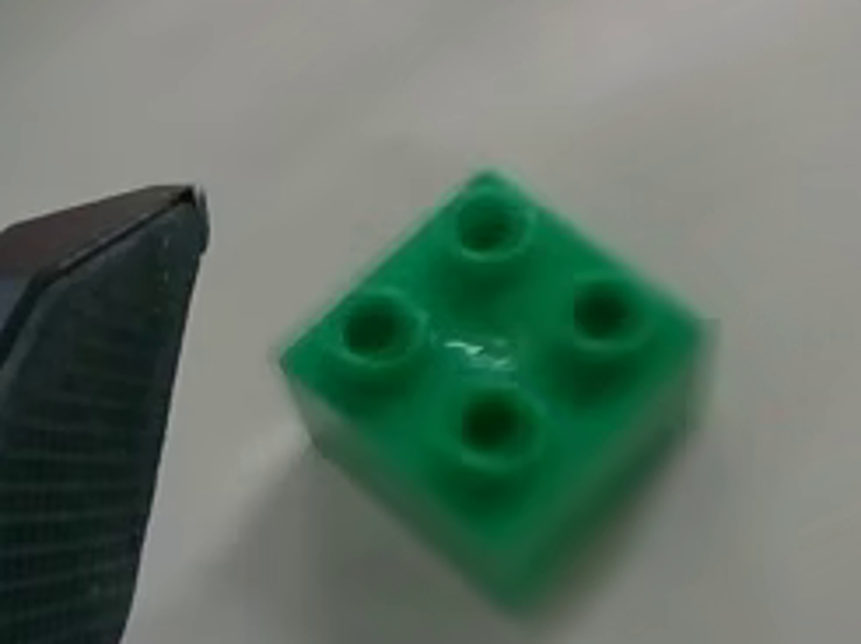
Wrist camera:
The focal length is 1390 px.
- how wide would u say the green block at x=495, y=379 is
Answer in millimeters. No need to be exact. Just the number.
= 36
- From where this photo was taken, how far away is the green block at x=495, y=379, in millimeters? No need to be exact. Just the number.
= 139
